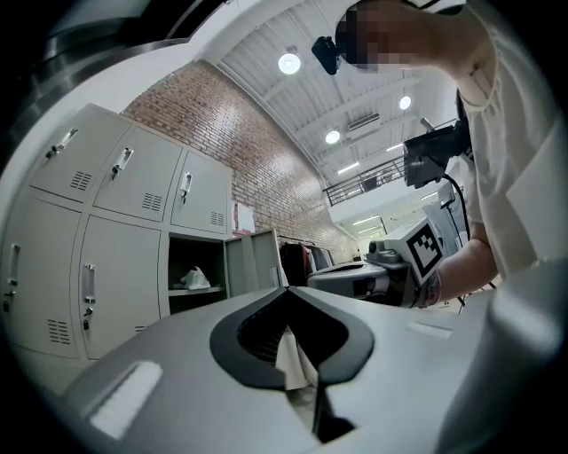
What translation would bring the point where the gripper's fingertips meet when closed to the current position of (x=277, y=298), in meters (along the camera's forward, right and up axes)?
(-0.019, -0.013, 0.000)

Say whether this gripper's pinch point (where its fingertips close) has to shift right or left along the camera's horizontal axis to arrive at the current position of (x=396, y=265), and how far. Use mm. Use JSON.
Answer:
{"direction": "right", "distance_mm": 123}

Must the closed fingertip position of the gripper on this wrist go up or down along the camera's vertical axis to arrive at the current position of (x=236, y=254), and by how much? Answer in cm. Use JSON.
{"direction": "down", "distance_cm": 7.8}

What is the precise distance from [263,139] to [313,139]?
2.57 m

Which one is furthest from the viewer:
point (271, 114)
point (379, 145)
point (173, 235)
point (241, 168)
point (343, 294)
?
point (379, 145)

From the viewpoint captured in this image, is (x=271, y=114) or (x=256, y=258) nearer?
(x=256, y=258)

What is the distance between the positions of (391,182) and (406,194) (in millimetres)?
582

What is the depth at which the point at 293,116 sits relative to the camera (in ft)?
10.81

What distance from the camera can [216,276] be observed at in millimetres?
603

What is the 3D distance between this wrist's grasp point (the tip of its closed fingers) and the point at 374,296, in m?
0.11

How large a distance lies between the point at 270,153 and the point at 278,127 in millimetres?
1783

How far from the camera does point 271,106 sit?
2.94 metres

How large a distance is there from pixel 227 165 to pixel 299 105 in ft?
11.01

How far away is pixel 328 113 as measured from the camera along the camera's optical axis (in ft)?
10.54

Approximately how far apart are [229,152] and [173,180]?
119.2cm

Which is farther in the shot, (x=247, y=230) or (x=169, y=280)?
(x=247, y=230)

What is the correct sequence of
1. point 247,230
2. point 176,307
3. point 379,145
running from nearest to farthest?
point 176,307, point 247,230, point 379,145

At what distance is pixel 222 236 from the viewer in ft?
1.96

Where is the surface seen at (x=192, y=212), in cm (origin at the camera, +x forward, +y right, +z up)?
(50.4, -39.3, 5.6)

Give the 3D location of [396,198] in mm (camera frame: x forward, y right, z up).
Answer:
(3134, 3188, 781)

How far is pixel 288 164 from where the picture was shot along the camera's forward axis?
2.91 meters

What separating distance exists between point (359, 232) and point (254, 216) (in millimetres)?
4188

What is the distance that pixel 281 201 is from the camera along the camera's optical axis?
208.1 centimetres

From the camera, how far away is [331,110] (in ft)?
10.37

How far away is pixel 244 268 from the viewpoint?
0.53m

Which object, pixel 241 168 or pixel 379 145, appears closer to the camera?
pixel 241 168

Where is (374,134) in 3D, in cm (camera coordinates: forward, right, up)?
(363.8, 314.1, 320.6)
